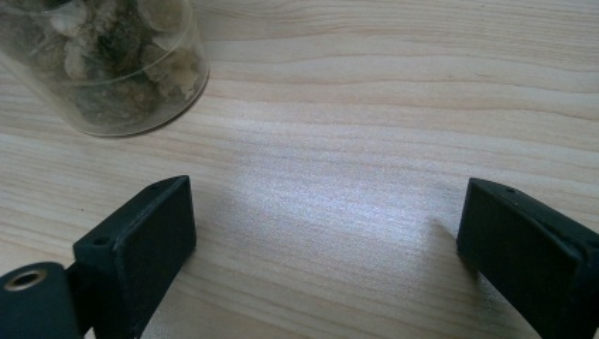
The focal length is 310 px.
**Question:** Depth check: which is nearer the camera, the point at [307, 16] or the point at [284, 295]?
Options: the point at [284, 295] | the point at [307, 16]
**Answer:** the point at [284, 295]

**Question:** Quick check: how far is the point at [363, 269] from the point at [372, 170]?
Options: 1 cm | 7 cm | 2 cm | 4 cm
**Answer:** 4 cm

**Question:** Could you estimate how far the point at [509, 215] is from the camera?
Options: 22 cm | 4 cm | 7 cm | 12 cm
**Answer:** 7 cm

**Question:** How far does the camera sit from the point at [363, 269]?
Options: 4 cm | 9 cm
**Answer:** 9 cm

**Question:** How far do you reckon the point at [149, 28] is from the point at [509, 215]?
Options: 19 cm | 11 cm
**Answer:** 11 cm

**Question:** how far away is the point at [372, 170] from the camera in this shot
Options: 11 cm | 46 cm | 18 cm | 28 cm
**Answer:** 11 cm

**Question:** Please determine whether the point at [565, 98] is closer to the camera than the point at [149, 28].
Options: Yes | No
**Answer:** No

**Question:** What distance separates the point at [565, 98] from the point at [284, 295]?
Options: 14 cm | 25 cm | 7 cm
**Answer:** 14 cm

